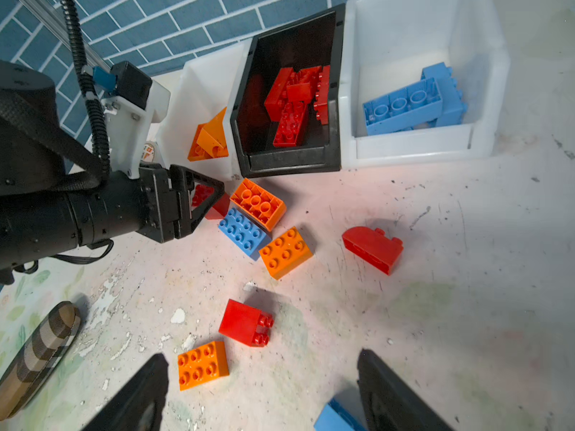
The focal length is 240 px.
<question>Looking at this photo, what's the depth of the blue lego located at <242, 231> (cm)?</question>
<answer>Roughly 29.1 cm from the viewpoint.</answer>
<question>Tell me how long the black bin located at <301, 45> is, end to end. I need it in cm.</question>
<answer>18.6 cm, roughly.</answer>
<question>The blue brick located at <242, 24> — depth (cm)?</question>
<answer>Looks like 46.7 cm.</answer>
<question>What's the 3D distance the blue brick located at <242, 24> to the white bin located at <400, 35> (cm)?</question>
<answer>Just about 30.4 cm.</answer>
